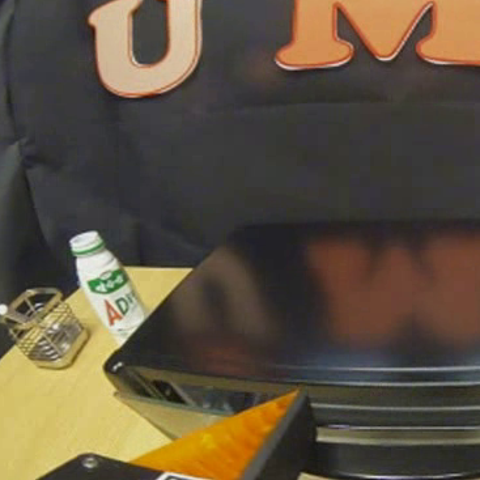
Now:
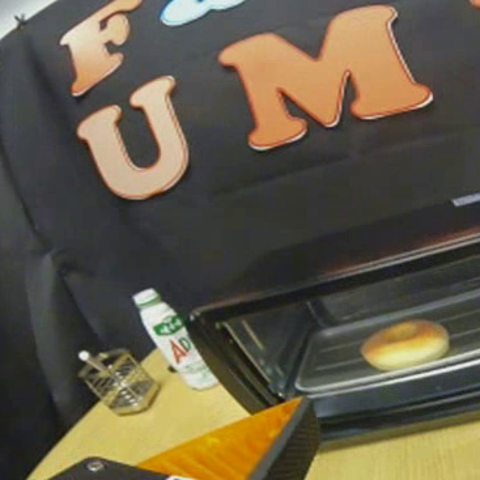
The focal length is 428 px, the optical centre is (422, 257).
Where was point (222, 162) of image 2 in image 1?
[236, 73]
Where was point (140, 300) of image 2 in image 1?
[80, 246]
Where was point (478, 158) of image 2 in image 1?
out of view
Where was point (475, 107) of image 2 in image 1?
out of view
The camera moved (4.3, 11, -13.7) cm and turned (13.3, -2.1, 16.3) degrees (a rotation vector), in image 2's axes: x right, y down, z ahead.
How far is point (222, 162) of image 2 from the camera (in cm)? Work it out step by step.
In image 1: (236, 73)
Lens distortion: too large to triangulate
Depth: about 76.1 cm
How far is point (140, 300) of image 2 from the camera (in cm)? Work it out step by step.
In image 1: (80, 246)
Lens distortion: too large to triangulate
Depth: about 50.0 cm
